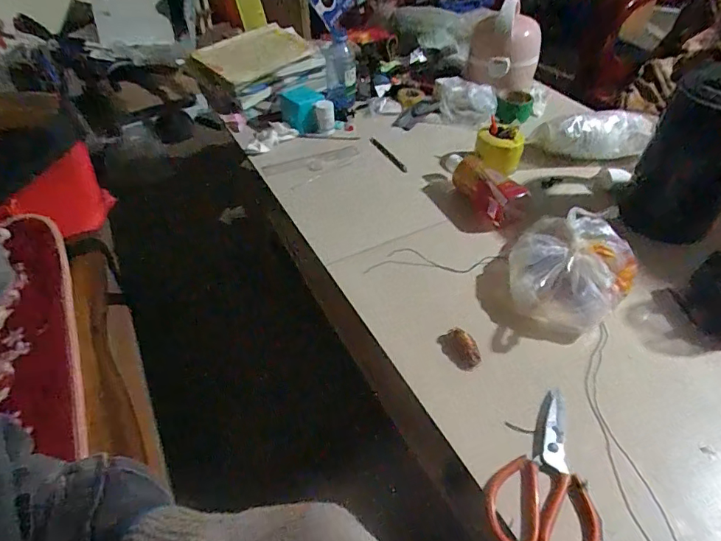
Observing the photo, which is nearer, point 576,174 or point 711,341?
point 711,341

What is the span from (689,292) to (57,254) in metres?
1.063

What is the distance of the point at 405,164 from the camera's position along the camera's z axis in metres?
0.936

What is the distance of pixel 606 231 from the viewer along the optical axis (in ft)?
2.180

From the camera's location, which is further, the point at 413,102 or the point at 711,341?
the point at 413,102

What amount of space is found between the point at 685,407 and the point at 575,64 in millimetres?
1449

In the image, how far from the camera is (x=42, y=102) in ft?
3.087

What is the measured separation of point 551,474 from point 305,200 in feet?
1.963

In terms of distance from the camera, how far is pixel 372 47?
3.922ft

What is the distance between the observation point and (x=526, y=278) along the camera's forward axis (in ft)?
2.136

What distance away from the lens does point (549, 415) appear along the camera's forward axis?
541 millimetres

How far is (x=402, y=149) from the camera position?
3.213ft

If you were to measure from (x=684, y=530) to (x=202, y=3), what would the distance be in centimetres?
195.4

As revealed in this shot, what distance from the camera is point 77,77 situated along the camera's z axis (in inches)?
60.09

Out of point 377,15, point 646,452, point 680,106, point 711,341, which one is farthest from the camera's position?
point 377,15

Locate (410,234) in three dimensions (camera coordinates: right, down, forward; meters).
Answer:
(0.085, -0.060, 0.787)

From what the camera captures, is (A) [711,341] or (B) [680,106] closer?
(A) [711,341]

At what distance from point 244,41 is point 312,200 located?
0.503 m

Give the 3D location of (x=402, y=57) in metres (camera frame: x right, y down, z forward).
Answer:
(0.109, -0.556, 1.222)

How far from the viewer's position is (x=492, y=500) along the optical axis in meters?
0.484

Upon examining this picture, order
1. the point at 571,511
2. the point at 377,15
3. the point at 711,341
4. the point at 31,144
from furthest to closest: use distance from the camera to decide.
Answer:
the point at 377,15 > the point at 31,144 > the point at 711,341 > the point at 571,511

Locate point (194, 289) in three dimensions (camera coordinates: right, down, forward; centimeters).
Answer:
(-38.1, 4.3, 107.2)

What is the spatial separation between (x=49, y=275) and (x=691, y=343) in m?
1.045
